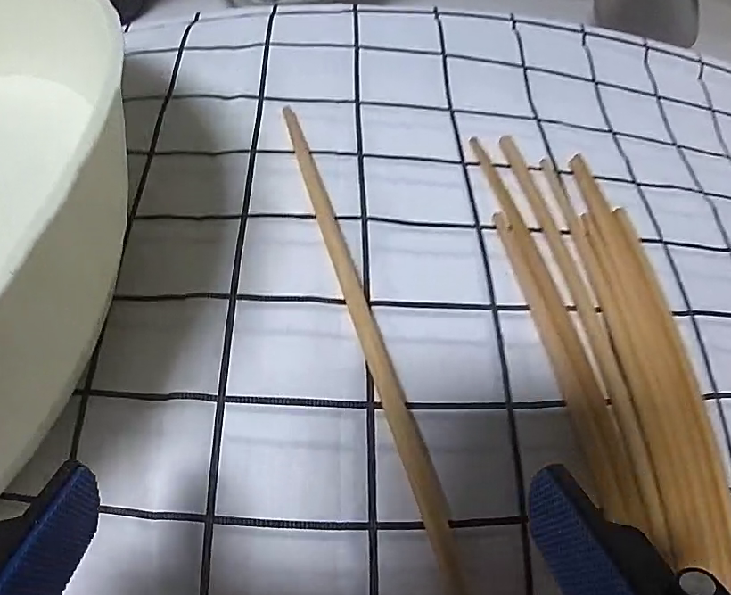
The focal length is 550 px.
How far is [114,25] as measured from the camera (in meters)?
0.148

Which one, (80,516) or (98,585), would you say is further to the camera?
(98,585)

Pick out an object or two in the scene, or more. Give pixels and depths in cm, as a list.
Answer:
- checked cloth (490, 77): 27.7 cm
- white tub (98, 180): 12.6 cm
- single chopstick (378, 379): 17.8 cm

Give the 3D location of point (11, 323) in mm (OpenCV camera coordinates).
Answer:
(-74, 5, 98)

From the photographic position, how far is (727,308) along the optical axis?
0.214 metres

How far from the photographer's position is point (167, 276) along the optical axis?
0.632ft

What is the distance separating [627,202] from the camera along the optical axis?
0.243 meters

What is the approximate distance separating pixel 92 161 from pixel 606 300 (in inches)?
7.31

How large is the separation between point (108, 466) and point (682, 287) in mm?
238

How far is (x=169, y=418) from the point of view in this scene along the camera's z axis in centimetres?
16.1

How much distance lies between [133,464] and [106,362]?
39mm

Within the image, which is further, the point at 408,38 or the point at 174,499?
the point at 408,38

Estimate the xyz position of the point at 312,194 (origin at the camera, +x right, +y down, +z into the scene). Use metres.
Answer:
(-0.021, -0.042, 0.221)

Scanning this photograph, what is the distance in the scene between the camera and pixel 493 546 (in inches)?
5.89

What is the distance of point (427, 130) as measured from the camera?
0.834 ft

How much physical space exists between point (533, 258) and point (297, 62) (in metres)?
0.155

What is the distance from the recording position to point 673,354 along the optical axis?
0.630 feet

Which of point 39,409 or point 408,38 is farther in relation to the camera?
point 408,38
